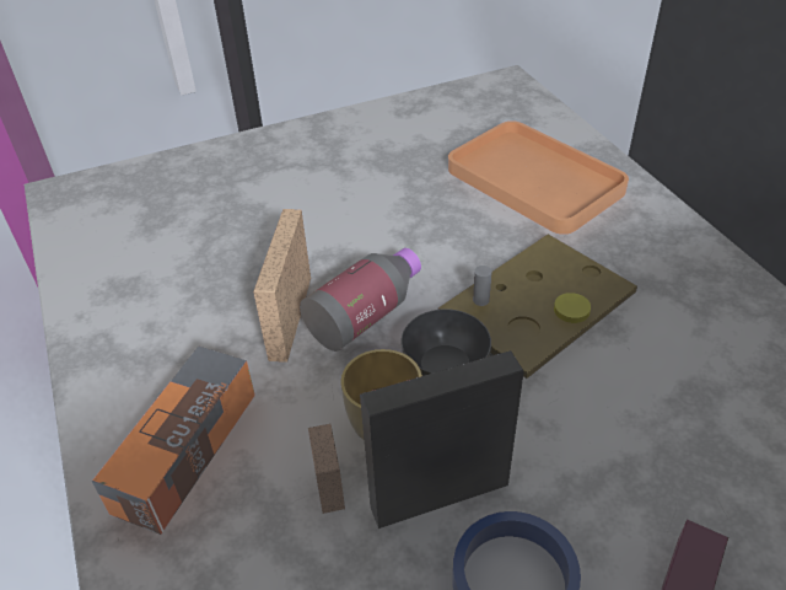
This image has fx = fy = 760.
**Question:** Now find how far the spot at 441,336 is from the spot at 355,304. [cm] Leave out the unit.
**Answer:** 9.2

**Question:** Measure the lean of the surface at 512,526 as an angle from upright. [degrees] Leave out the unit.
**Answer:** 1

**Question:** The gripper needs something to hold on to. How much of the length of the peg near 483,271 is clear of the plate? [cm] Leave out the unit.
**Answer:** 4.0

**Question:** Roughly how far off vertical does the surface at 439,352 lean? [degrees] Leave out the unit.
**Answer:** 88

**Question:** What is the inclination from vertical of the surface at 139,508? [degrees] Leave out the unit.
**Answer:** 0

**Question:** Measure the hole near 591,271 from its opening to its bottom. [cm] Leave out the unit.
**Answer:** 0.4

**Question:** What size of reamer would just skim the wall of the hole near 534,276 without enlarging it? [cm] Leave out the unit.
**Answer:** 1.8

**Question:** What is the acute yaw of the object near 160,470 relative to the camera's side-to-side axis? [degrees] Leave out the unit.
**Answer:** 68

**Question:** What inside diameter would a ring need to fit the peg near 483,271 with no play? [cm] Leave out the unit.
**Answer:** 1.7

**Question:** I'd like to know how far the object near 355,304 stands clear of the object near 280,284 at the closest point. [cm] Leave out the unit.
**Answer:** 0.7

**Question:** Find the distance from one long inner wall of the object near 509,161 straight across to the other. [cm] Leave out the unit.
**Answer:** 12.1

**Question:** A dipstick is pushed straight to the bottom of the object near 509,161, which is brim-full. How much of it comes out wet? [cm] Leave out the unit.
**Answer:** 1.4

